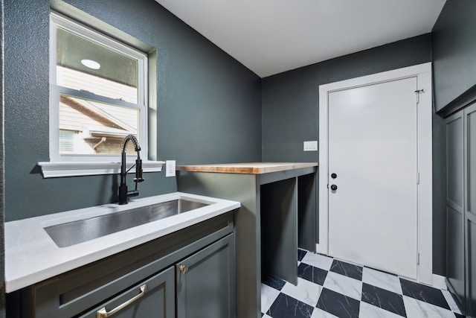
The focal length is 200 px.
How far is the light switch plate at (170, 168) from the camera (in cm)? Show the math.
Edge pixels: (170, 160), (171, 177)
Physical span: about 13.6 cm
Apparent span = sqrt((171 - 170)^2 + (177 - 160)^2) = 17 px
Depth = focal length * physical span / apparent span = 200 * 13.6 / 17 = 160.0 cm
